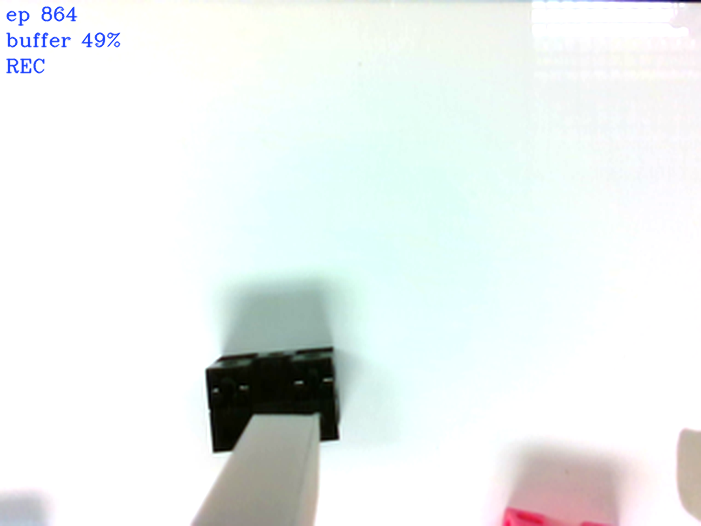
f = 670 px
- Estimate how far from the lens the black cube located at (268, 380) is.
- 30.7 cm
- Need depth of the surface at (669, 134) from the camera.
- 34.0 cm
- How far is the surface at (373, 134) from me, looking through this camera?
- 34.0 cm
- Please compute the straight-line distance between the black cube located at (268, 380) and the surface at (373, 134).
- 13.2 cm
